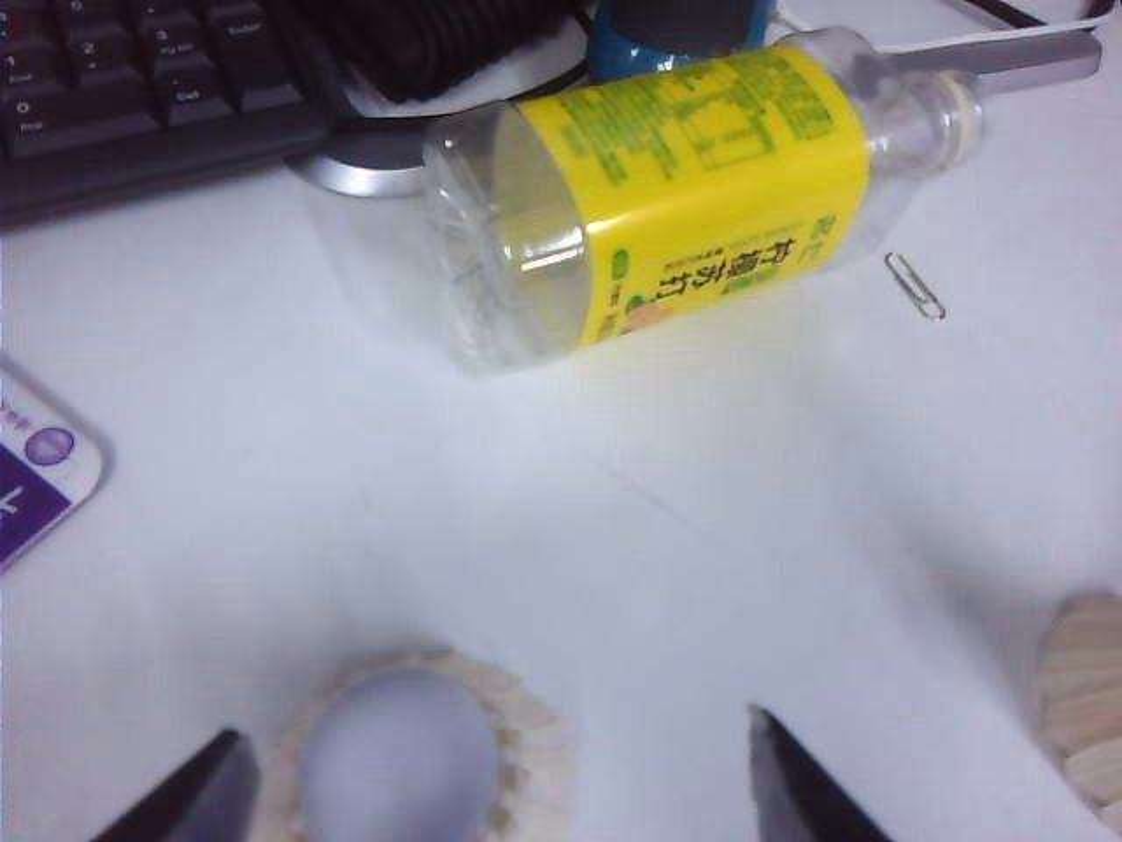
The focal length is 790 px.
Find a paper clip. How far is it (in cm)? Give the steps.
Location: (914, 283)
Edge pixels: (886, 254), (941, 321)
Size in pixels = sqrt((941 - 886)^2 + (321 - 254)^2) = 87 px
Physical size ≈ 2.8 cm
Depth = focal length * physical size / size in pixels = 790 * 2.8 / 87 = 25.4 cm
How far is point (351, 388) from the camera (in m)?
0.215
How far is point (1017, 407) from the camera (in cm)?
24.4
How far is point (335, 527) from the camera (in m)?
0.196
